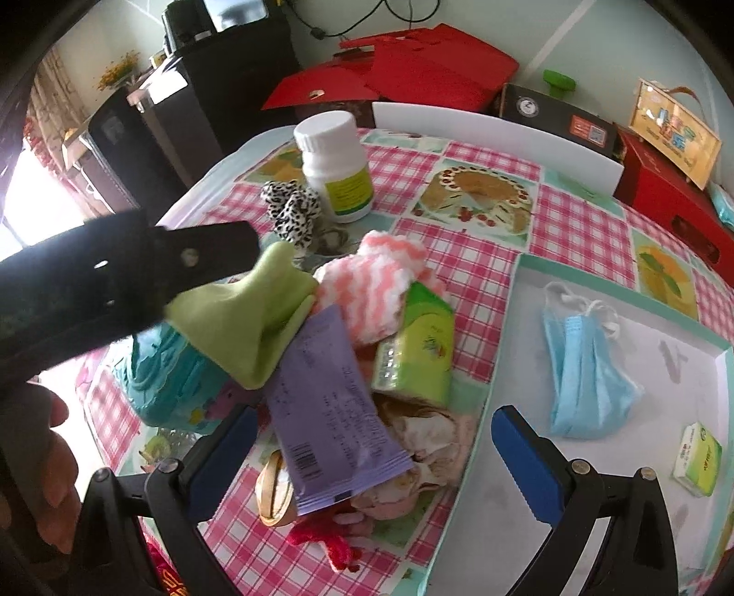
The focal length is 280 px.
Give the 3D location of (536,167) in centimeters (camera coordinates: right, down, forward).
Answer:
(20.3, -19.2, 26.5)

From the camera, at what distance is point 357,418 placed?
0.130 metres

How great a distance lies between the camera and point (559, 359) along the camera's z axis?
0.147 m

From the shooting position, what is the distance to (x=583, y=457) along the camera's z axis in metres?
0.128

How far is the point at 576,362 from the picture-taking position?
13.7cm

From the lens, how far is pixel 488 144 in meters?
0.324

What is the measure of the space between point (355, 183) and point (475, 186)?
13.3 centimetres

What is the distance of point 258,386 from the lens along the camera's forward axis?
0.131 m

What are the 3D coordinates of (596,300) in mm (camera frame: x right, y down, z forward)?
(165, -17, 158)

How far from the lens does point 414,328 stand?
142 mm

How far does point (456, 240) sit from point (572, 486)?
211mm

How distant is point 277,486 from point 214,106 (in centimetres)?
70.7

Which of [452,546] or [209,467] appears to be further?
[452,546]

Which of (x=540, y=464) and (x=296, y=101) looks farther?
(x=296, y=101)

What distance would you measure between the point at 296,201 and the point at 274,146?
0.272 metres

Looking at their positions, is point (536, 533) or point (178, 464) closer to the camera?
point (178, 464)

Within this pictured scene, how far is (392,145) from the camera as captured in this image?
317 mm
